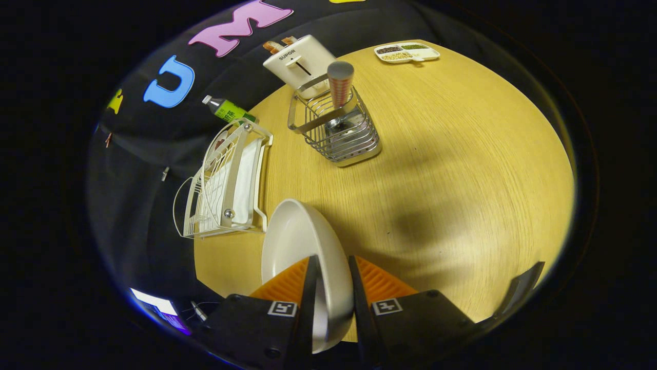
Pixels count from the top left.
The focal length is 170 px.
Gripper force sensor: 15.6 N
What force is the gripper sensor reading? The gripper force sensor reads 15.6 N.
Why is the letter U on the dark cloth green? The letter U isn't green; it is blue.
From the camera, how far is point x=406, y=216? Depth: 16.5 cm.
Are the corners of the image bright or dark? The corners are dark, with the scene showing inside a rounded fisheye view.
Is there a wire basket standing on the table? Yes, a metal wire basket is standing on the table.
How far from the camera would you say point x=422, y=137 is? Point x=422, y=137 sits about 18.0 cm away.
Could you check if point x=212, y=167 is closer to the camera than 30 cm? No.
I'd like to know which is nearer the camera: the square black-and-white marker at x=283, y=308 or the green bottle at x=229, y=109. The nearer one is the square black-and-white marker.
